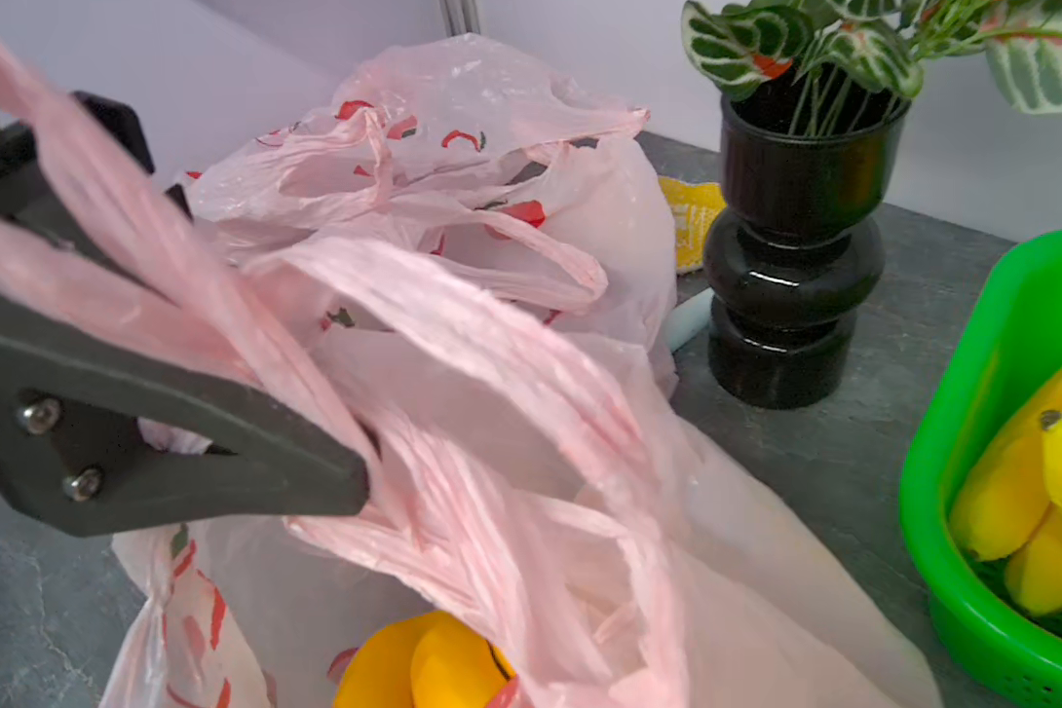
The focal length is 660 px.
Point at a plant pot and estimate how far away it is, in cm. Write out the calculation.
Pixel: (795, 244)
Edges: (706, 241), (883, 262)
Apparent size = √((883 - 706)² + (262 - 241)²) = 178 px
Physical size ≈ 10.0 cm
Distance from the camera = focal length · physical size / apparent size = 660 · 10.0 / 178 = 37.1 cm
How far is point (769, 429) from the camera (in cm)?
42.9
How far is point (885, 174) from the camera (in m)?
0.333
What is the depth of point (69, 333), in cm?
10.6
